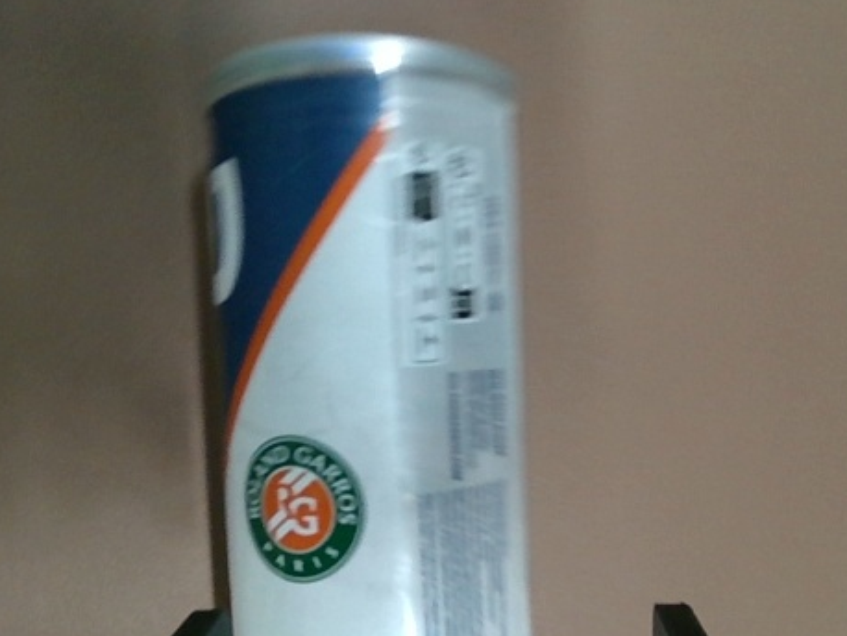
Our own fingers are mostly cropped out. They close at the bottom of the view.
EE-frame delta to the can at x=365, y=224:
Left 0.01 meters, up 0.09 meters and back 0.01 meters.
